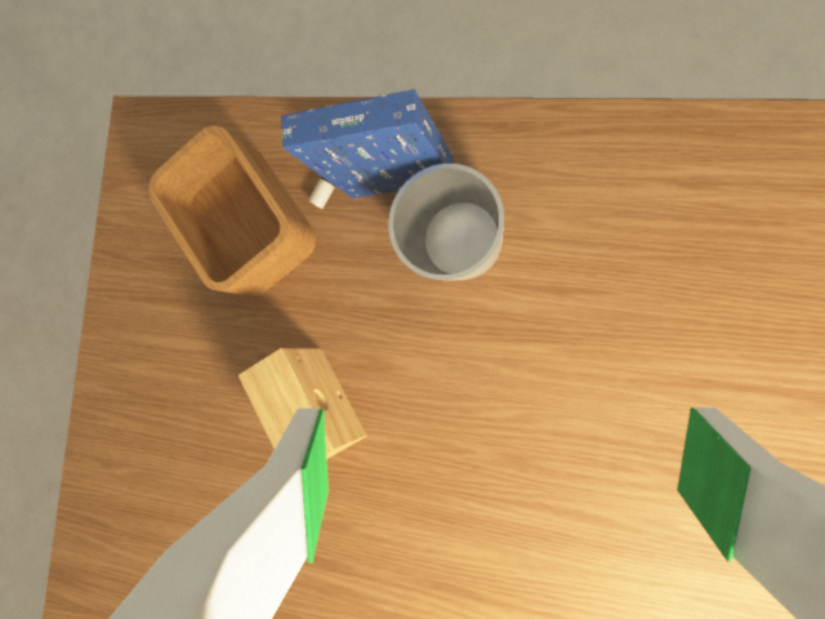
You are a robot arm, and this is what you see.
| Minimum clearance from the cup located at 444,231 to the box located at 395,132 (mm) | 7 millimeters |
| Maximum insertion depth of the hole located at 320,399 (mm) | 3 millimeters |
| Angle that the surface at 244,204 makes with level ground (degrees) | 0° |
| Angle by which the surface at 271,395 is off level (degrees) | 0° |
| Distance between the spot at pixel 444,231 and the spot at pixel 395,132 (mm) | 128 millimeters |
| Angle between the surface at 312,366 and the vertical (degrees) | 0° |
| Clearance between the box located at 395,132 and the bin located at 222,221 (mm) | 45 millimeters |
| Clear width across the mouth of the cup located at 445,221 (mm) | 77 millimeters |
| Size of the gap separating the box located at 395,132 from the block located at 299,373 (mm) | 135 millimeters |
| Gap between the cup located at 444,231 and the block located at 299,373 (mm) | 112 millimeters |
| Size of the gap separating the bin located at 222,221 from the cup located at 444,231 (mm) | 91 millimeters |
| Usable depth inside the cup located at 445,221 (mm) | 68 millimeters |
